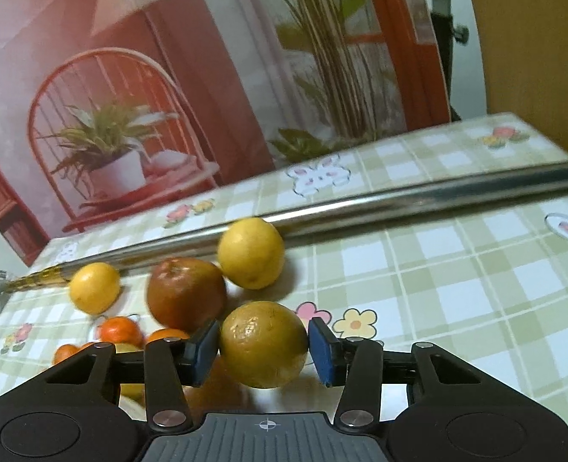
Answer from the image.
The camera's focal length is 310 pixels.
A straight line from the yellow-green orange at (264, 344) to the apple at (186, 294) would be 12.9 cm long.
The estimated distance from pixel (348, 69) to pixel (483, 184) is 39.6 cm.
As for the apple at (186, 294) and pixel (348, 69), the farther away is pixel (348, 69).
Measured from the camera, the closer of pixel (114, 323) and the yellow-green orange at (264, 344) is the yellow-green orange at (264, 344).
In camera coordinates, pixel (532, 230) has a depth of 20.9 cm.
In this photo, of pixel (465, 330) and pixel (288, 328), the one closer to the camera is pixel (288, 328).
Relative to the camera, pixel (53, 100) sits at a depth of 51.9 cm.
The direct distance between pixel (288, 328) and pixel (465, 330) works out to 13.0 cm.
